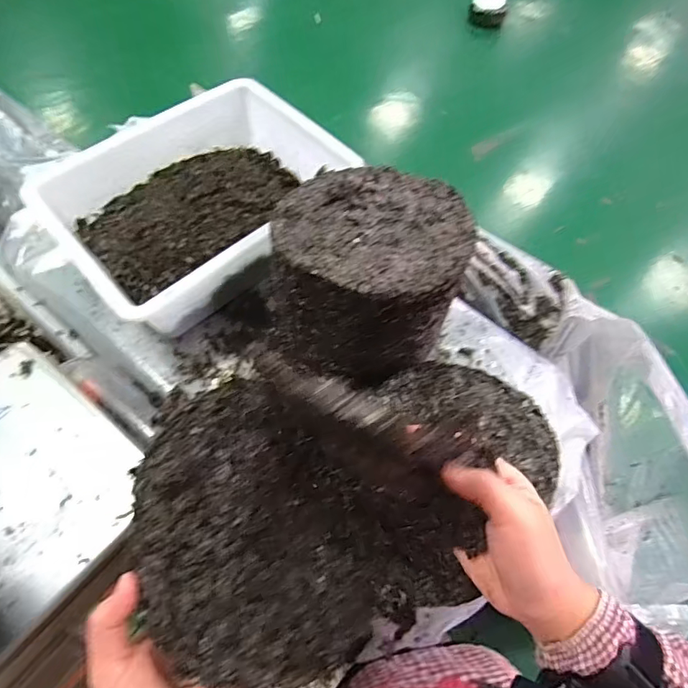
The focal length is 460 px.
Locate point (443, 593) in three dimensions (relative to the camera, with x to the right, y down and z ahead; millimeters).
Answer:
(95, 236, 437)

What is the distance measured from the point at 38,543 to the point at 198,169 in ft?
1.637

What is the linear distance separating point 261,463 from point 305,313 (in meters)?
0.188

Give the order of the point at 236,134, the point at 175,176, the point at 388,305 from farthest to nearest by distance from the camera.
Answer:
the point at 236,134
the point at 175,176
the point at 388,305

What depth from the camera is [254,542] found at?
32.9 cm

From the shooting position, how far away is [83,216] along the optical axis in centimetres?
66.8

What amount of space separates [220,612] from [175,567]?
0.042 metres

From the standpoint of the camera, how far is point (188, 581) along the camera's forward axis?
31.0 centimetres

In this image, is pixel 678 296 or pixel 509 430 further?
pixel 678 296

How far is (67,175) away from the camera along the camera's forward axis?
0.638 m

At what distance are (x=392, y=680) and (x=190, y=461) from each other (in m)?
0.384

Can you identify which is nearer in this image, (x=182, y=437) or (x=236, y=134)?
(x=182, y=437)

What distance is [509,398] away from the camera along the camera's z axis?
48.9 centimetres

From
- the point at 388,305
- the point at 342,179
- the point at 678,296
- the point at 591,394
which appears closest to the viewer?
the point at 388,305

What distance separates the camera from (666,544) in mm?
873

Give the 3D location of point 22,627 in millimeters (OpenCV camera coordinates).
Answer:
(-257, 226, 375)

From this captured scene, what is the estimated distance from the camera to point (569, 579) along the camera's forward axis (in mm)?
294

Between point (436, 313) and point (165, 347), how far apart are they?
0.350 metres

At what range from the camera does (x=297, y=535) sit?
349 millimetres

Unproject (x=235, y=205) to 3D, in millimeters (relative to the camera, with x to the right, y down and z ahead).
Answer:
(-144, -184, 621)

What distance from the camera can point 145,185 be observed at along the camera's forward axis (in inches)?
26.51

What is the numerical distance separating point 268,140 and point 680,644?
76.6 centimetres

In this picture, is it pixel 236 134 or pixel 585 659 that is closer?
pixel 585 659
